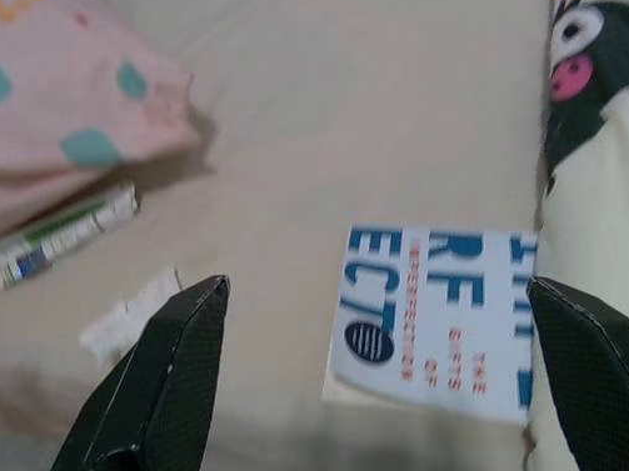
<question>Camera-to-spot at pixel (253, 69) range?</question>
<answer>56.7cm</answer>
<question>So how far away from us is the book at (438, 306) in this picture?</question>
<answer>34.7cm</answer>
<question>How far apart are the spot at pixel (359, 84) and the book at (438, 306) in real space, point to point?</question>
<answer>27.5cm</answer>
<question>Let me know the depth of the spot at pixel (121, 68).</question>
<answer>42.8cm</answer>
